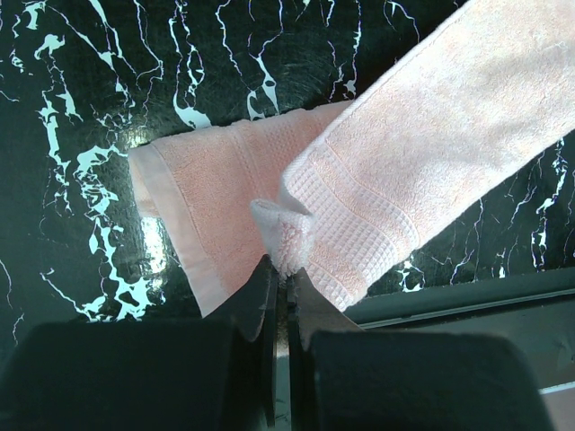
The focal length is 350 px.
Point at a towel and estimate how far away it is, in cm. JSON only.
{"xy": [478, 99], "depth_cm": 27.3}
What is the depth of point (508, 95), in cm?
27.7
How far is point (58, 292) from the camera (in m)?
0.280
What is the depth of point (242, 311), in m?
0.084
